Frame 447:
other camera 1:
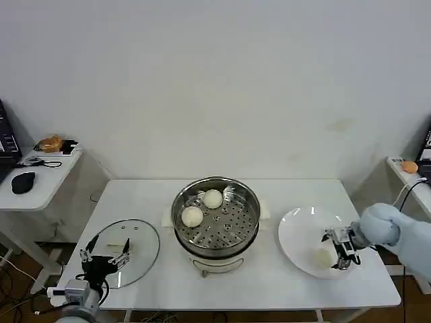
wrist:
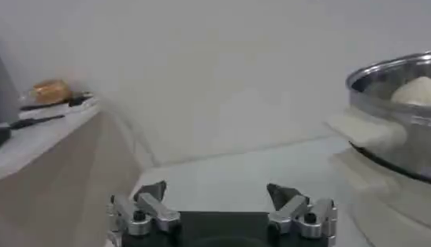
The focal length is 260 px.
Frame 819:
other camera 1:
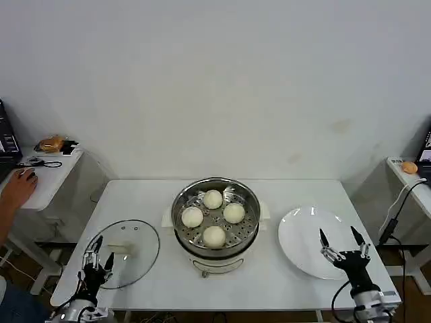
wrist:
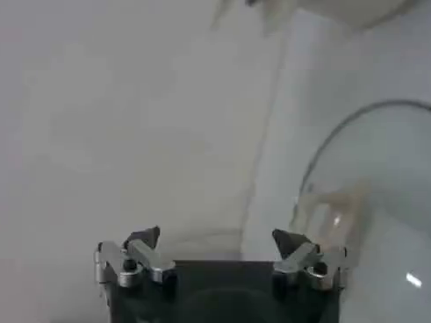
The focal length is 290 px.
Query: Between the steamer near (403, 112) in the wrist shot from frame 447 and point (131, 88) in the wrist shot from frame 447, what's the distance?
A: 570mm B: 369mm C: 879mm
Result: A
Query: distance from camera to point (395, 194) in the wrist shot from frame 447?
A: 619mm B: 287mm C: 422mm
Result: B
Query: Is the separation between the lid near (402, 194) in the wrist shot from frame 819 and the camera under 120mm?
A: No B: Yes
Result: A
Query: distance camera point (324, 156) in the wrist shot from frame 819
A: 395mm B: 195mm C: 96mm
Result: A
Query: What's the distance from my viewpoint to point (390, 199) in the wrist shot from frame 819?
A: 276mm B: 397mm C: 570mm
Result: A
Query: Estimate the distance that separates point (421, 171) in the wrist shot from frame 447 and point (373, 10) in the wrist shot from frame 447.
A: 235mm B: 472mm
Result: B
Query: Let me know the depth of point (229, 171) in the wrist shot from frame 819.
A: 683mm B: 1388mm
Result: A
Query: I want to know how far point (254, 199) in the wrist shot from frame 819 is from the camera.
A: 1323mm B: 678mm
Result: B
